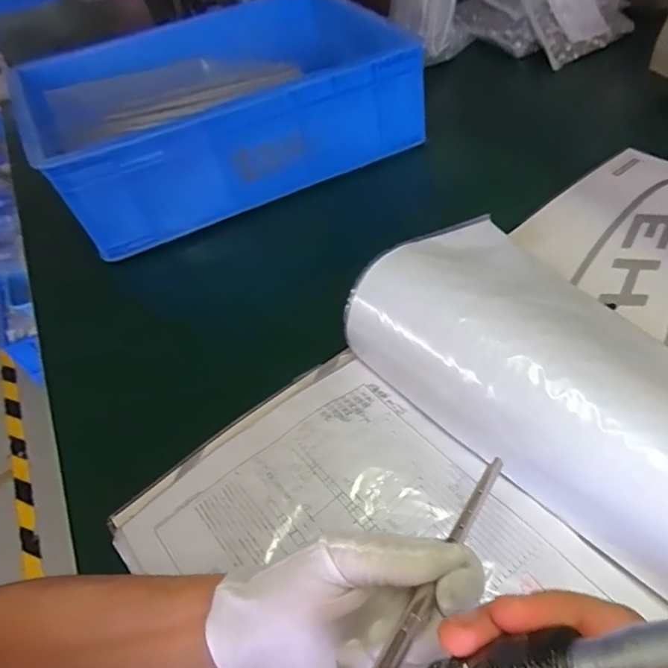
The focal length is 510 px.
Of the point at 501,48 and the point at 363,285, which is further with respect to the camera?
the point at 501,48

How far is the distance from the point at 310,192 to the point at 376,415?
0.345 meters

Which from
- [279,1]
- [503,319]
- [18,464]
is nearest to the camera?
[503,319]

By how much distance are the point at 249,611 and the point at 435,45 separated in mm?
775

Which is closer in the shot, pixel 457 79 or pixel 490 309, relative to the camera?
pixel 490 309

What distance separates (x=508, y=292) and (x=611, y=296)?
141 mm

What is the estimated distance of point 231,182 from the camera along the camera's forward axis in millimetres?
599

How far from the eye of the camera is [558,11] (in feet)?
2.430

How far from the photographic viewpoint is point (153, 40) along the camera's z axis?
699 mm

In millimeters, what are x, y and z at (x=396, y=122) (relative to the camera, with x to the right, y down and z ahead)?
(78, -231, 627)

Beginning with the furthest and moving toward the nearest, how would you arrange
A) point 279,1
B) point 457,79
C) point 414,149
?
point 457,79 > point 279,1 > point 414,149

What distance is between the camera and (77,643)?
0.257m

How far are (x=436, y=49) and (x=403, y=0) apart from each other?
7.4cm

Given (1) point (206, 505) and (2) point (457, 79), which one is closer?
(1) point (206, 505)

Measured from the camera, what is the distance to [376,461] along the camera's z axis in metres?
0.341

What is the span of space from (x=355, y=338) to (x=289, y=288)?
0.301m

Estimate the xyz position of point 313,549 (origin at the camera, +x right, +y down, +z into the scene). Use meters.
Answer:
(-0.009, 0.096, 0.218)

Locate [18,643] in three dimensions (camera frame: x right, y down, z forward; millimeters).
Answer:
(-157, 158, 264)

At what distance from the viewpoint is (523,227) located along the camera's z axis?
505 millimetres

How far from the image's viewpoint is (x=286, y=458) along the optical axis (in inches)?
14.11

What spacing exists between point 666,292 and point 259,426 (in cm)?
35.1

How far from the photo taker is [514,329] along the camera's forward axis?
0.311 metres

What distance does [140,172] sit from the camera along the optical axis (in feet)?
1.799
